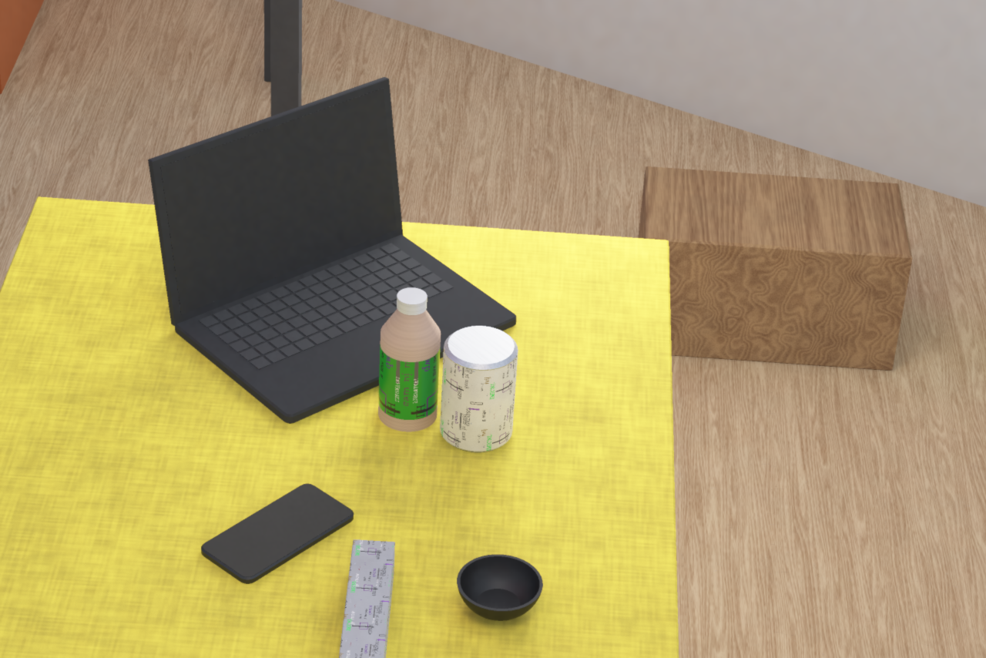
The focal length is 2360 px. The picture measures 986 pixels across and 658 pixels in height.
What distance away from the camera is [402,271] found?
2.63 metres

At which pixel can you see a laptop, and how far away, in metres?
[300, 252], 2.605 metres

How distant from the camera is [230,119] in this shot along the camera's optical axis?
4714mm

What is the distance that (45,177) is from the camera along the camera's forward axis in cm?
449.5

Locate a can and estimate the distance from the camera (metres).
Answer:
[478, 388], 2.336 metres

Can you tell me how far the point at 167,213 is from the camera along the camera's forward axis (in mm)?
2472

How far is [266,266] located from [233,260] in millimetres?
48

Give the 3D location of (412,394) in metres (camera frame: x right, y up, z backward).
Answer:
(-0.081, -0.066, -2.383)

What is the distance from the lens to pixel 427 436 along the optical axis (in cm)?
240.4

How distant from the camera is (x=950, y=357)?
13.625 ft

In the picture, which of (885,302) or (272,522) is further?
(885,302)

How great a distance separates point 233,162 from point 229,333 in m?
0.18

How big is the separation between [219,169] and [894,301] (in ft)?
5.96

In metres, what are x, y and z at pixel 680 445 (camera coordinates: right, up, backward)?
(0.310, -0.193, -3.903)

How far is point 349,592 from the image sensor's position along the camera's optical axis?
214.3 centimetres

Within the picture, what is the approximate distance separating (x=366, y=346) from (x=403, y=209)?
6.475 feet

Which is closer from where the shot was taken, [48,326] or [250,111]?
[48,326]

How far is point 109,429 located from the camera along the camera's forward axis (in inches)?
93.97

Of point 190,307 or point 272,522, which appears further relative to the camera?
point 190,307
